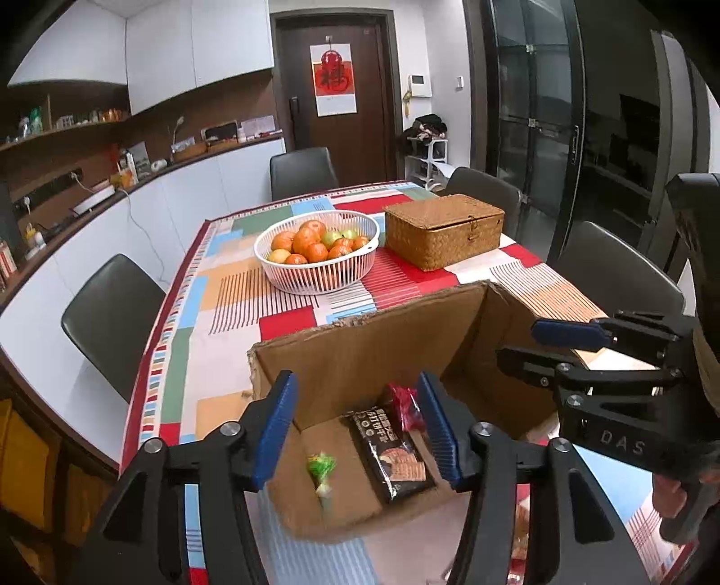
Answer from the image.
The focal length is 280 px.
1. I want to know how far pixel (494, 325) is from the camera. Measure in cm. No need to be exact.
26 cm
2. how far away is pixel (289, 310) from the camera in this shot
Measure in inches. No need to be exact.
19 in
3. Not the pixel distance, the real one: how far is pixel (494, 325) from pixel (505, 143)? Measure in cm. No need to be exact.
179 cm
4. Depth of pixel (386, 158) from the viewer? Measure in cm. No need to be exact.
222 cm
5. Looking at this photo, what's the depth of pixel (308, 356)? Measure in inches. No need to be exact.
9 in
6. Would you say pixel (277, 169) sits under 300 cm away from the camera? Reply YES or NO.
YES
